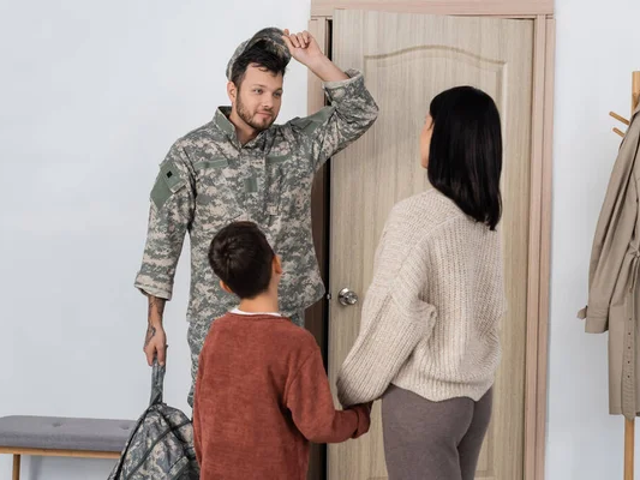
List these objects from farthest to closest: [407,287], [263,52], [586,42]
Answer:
[586,42] → [263,52] → [407,287]

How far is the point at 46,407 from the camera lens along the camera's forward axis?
3.32m

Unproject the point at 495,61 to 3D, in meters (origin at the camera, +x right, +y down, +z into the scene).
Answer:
(0.64, -0.65, 3.19)

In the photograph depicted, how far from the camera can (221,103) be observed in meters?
3.21

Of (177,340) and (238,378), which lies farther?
(177,340)

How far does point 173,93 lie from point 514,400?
1.70 m

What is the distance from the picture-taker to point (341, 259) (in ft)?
10.4

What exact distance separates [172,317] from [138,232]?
344 millimetres

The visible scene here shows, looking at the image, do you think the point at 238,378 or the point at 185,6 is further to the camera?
the point at 185,6

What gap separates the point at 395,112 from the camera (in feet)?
10.3

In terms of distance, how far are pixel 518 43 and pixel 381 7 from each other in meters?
0.51

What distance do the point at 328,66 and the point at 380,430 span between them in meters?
1.35

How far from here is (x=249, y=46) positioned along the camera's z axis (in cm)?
268

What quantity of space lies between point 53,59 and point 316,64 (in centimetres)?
112

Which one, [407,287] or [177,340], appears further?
[177,340]

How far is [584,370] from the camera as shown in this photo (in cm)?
323

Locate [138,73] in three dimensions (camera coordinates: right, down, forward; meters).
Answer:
(-0.67, -0.61, 3.23)

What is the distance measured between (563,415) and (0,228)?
7.30ft

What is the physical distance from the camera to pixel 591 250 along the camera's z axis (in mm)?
3165

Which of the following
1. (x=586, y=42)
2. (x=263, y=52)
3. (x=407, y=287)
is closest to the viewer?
(x=407, y=287)

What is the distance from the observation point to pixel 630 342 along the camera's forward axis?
115 inches

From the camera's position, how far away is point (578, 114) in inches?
126

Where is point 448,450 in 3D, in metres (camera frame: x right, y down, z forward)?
(0.29, 0.47, 1.97)
